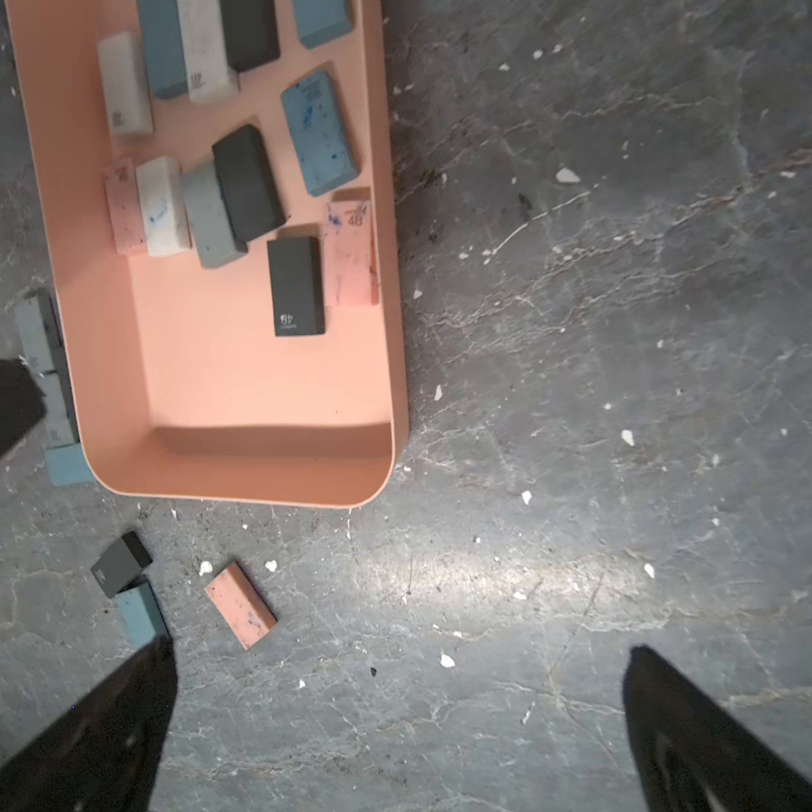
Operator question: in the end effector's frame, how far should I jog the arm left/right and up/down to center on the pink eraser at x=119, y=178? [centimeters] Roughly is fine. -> It's 16 cm left and 8 cm up in the gripper's frame.
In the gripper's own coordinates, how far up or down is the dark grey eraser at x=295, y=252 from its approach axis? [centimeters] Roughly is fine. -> Move 5 cm up.
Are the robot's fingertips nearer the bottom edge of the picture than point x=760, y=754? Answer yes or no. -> No.
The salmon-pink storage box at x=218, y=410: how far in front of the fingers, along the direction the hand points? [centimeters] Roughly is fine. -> Roughly 18 cm.
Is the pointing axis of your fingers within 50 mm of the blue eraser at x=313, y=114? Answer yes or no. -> No
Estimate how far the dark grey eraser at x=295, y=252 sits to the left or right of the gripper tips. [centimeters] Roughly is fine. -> Estimate: 6 cm left.
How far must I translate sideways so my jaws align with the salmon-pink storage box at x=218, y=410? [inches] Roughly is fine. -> Something like 4 in left.
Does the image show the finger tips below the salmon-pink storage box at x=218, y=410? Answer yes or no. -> Yes.
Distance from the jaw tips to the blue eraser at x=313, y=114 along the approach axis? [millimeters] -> 182 mm ahead.
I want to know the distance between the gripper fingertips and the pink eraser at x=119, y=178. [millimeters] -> I'd put it at 285 mm.
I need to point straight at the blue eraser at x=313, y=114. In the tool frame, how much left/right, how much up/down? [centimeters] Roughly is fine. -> Move 4 cm left and 11 cm up.
